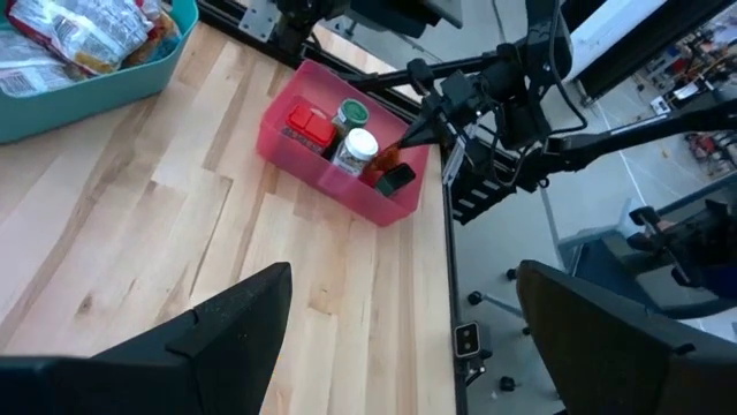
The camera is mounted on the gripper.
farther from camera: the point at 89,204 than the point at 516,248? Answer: no
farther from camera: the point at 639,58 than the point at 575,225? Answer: yes
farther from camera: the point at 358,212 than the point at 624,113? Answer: no
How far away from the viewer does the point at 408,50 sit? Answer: I'd estimate 2.72 meters.
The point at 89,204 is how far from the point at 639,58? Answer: I'd say 5.24 meters.
